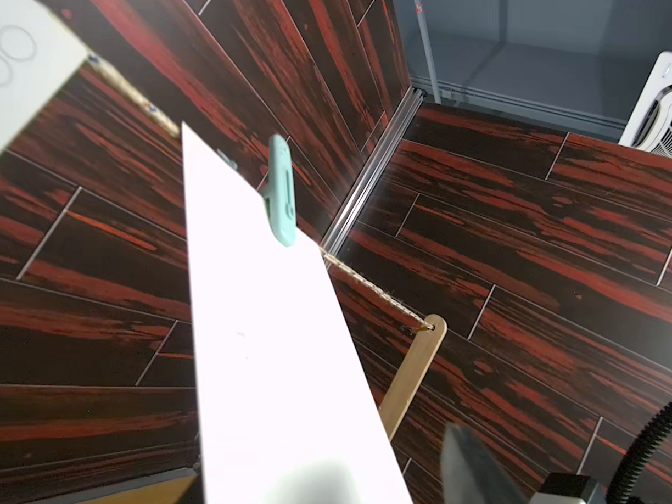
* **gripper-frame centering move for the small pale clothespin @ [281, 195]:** 24 millimetres left, 35 millimetres up.
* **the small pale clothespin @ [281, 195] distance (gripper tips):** 88 millimetres.
